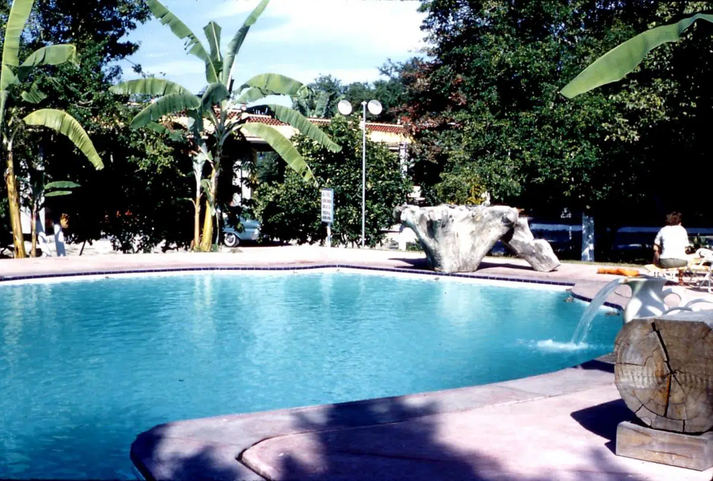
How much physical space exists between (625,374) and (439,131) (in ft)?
80.7

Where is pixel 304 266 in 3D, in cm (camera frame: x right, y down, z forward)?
(-119, 58, 1711)

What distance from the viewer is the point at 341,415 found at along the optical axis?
18.2ft

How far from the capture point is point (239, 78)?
64.2ft

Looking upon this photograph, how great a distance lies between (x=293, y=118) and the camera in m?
19.2

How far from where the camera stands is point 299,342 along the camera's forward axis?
397 inches

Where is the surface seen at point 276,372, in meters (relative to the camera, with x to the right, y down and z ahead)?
(-0.90, 1.49, 8.46)

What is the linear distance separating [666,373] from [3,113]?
15971 millimetres

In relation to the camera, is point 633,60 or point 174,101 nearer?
point 633,60

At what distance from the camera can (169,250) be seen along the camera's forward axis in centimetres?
2305

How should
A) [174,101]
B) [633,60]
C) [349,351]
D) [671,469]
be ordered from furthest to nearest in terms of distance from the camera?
[174,101] → [349,351] → [633,60] → [671,469]

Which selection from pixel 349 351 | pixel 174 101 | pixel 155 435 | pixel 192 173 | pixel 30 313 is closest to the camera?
pixel 155 435

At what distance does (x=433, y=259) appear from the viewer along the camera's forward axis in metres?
15.6

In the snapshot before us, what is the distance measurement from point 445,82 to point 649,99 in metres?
11.1

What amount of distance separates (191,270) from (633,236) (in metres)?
15.0

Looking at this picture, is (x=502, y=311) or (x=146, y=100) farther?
(x=146, y=100)

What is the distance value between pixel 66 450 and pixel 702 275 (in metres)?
11.7

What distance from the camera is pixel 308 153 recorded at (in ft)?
72.4

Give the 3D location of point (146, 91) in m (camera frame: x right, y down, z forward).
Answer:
(-5.05, -3.58, 17.98)

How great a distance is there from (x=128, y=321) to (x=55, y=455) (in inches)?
234

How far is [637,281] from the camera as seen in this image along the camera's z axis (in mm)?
6707

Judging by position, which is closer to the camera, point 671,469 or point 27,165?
point 671,469

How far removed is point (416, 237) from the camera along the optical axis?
1595 centimetres
